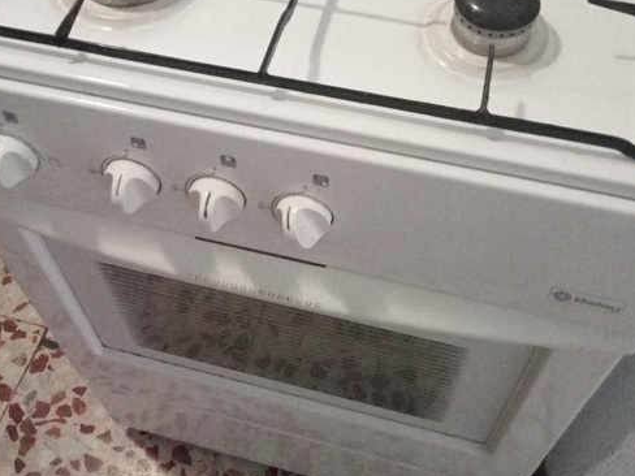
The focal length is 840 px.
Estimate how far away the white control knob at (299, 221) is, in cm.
53.9
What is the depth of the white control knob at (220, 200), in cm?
54.9
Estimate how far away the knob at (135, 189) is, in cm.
55.9
